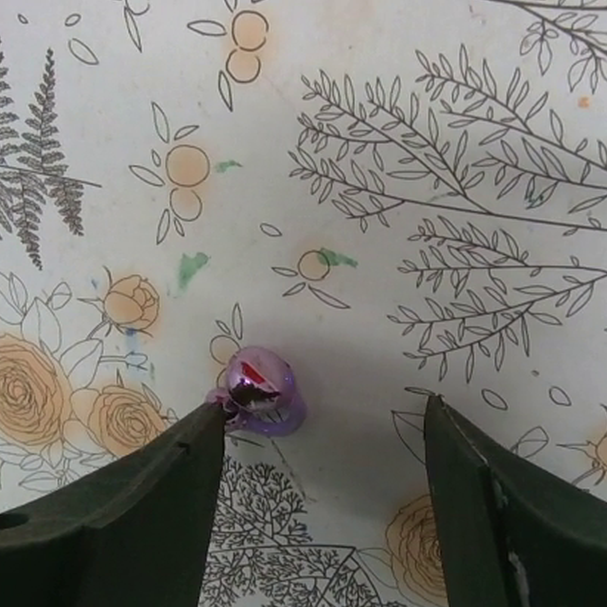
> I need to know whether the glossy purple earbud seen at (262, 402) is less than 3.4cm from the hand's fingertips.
Yes.
